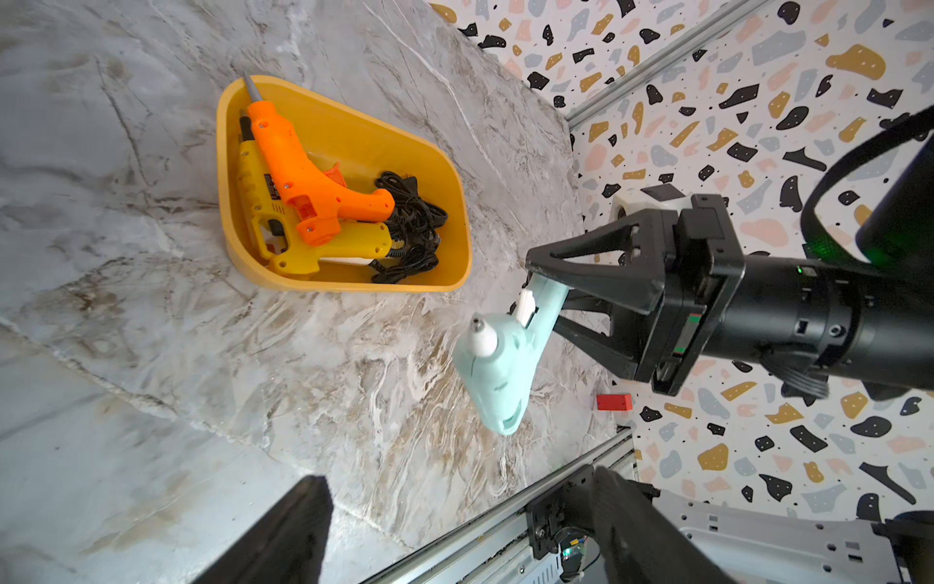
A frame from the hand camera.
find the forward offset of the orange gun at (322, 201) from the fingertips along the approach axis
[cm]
20.5 centimetres along the approach axis.
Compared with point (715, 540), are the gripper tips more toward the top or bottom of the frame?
The gripper tips are closer to the top edge than point (715, 540).
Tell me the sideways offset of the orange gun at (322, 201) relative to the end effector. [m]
0.110 metres to the left to line up with the orange gun at (322, 201).
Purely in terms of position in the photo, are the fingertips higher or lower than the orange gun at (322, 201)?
In the photo, the fingertips appear lower than the orange gun at (322, 201).
